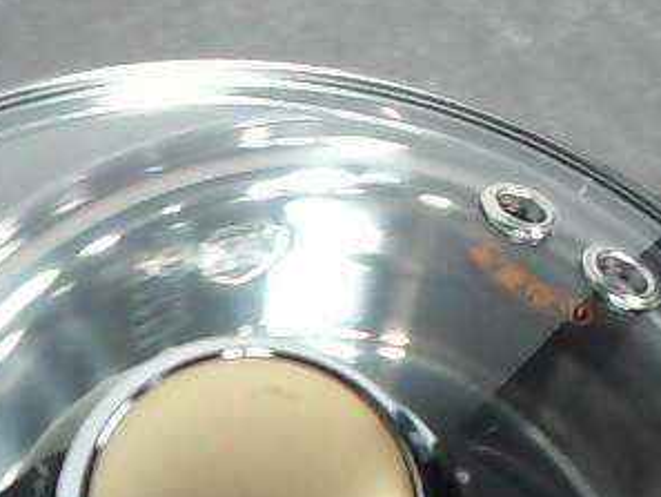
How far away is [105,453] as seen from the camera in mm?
110

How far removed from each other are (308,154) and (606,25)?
1.285 feet

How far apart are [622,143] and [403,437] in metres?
0.41

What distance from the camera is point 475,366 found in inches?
7.47

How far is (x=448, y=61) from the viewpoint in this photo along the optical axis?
51.6 centimetres

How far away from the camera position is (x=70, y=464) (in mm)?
111

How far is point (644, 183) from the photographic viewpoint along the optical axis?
480 millimetres

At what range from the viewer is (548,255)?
18.7 cm

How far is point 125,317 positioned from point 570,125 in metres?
0.36

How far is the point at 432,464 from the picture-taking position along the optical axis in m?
0.12

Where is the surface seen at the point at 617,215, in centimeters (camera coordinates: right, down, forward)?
(5.3, -0.6, 19.3)

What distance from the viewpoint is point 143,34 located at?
1.667ft

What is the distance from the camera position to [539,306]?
186 millimetres

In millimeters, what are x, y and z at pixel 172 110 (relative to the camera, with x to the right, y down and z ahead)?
(-31, -27, 197)

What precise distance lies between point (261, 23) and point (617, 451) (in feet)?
1.25

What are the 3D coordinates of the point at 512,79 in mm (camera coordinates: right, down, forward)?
(90, -84, 513)

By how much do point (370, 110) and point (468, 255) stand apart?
0.04 meters

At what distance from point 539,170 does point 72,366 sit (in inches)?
3.73
